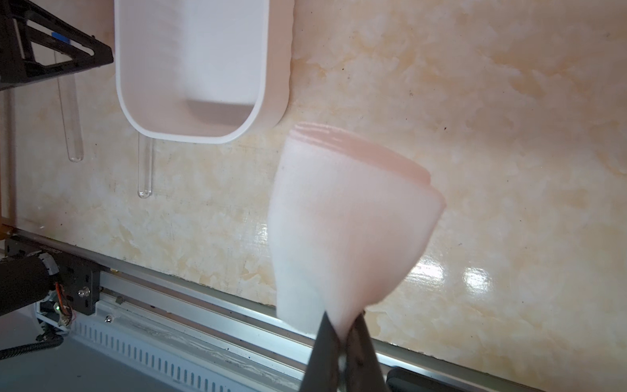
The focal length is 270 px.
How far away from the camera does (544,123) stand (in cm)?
19.0

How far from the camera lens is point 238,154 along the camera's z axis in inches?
11.99

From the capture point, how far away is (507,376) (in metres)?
0.229

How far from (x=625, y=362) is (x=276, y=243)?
292 mm

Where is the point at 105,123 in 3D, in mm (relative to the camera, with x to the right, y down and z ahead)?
(-274, -93, 378)

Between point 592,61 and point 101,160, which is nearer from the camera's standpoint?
point 592,61

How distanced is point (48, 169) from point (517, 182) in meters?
0.606

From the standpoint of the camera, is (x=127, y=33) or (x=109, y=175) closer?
(x=127, y=33)

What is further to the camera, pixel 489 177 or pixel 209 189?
pixel 209 189

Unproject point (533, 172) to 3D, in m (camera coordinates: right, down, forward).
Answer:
(0.178, -0.018, 0.198)

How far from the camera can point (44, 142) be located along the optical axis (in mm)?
432

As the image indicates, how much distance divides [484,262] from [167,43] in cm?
38.3

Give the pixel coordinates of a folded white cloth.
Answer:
(349, 224)

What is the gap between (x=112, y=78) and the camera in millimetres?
363

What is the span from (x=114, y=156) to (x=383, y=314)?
1.262 feet

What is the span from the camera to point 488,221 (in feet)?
0.710

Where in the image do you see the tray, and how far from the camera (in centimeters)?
(278, 45), 22.3 centimeters

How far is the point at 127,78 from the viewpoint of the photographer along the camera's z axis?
272mm

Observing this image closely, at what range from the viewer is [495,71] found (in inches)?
7.78
